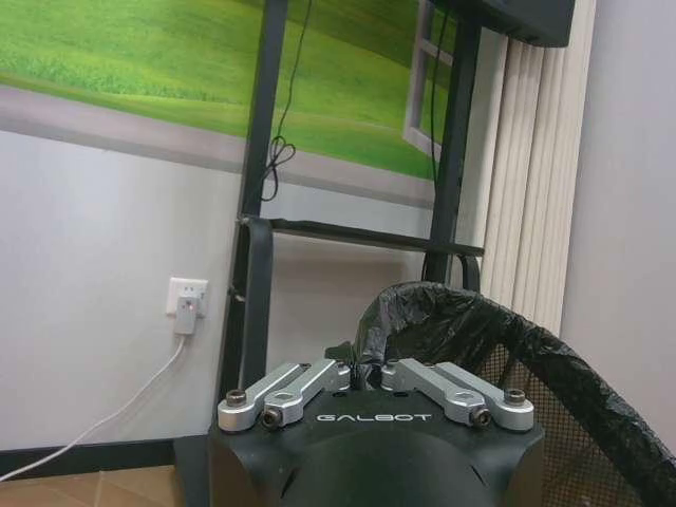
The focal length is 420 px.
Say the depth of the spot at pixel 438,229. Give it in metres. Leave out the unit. 1.103
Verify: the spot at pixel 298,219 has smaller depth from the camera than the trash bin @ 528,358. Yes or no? no
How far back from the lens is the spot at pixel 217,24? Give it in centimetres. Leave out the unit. 93.4
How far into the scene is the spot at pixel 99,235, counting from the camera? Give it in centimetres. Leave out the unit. 87.1
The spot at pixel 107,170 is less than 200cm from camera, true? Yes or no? yes
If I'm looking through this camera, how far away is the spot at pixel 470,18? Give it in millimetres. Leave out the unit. 1018
